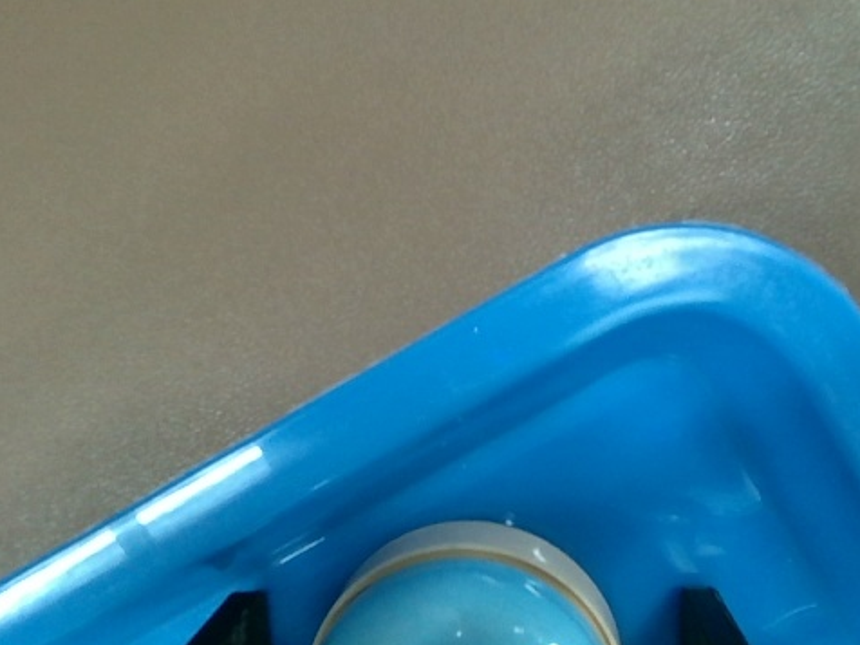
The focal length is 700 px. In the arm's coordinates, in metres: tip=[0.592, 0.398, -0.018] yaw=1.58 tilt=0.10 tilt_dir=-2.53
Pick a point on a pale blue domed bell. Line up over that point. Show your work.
Pale blue domed bell: at (483, 616)
Spot straight below the gripper: (474, 602)
Error right in the image ≈ 0.007 m
Error up in the image ≈ 0.017 m
Image right, in the arm's axes = (cos(yaw), sin(yaw)) = (cos(1.58), sin(1.58)) = (-0.009, 1.000)
Image up, in the arm's axes = (-sin(yaw), cos(yaw)) = (-1.000, -0.009)
Move = error right × image right + error up × image up = 0.007 × (-0.009, 1.000) + 0.017 × (-1.000, -0.009) = (-0.017, 0.007) m
New position = tip + move = (0.592, 0.398) + (-0.017, 0.007) = (0.575, 0.405) m
Length of the move = √((-0.017)² + 0.007²) = 0.018 m
Lined up to begin with (within 0.02 m)? 0.018 < 0.02, so yes
